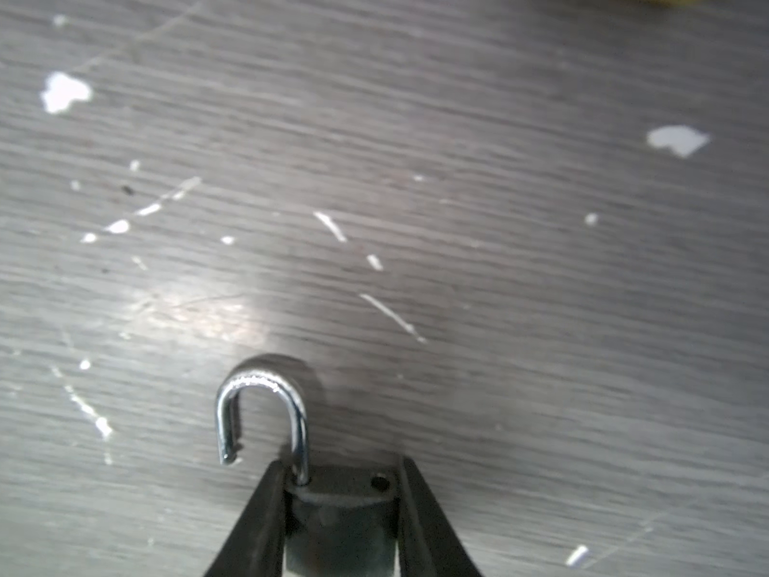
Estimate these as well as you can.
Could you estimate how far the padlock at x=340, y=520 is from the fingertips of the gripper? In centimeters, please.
1.3 centimeters

